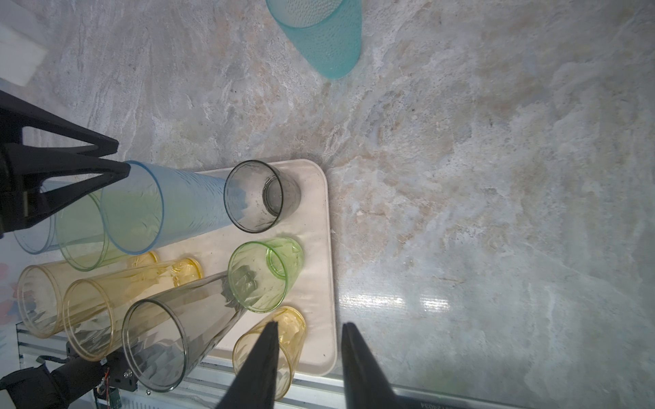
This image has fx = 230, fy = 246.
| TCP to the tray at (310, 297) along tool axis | 167 mm |
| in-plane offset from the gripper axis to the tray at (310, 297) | left: 6 mm, down: 160 mm |
